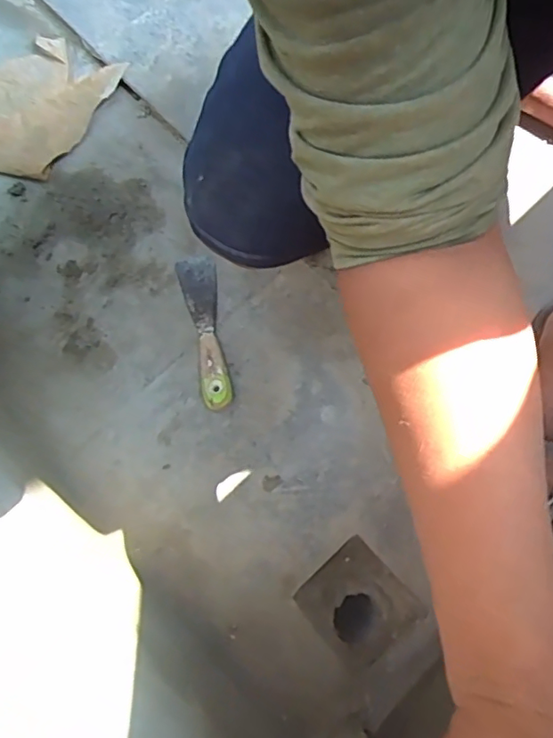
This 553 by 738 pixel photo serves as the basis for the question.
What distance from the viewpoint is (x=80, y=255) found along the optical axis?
0.649m

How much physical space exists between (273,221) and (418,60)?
0.212 m

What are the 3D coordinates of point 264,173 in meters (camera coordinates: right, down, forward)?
(-0.009, -0.140, 0.391)

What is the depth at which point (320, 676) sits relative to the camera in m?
0.561

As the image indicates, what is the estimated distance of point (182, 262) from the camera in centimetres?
65.5

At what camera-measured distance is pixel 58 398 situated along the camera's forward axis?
0.593 m

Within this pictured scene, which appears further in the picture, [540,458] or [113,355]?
[113,355]

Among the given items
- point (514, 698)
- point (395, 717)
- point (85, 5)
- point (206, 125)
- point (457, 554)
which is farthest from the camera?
point (85, 5)

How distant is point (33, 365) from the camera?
0.596 m

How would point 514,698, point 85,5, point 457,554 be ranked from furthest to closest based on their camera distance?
point 85,5 > point 457,554 > point 514,698

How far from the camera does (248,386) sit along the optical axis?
62.3 cm

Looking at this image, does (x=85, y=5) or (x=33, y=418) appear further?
(x=85, y=5)

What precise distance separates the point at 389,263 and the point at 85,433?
42.5 centimetres

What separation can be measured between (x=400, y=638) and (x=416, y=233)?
45.9cm

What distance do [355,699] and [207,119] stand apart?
544 mm

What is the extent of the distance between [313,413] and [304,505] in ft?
0.324

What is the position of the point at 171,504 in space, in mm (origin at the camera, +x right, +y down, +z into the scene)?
(-111, 142, 590)

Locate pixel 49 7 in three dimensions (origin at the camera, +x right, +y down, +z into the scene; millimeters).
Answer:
(-308, -490, 730)

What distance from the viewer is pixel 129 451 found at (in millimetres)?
598

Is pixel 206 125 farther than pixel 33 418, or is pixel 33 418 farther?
pixel 33 418

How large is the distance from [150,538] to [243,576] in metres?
0.103

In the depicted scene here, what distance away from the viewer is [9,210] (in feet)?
2.142

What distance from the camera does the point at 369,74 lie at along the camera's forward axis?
21.3 cm
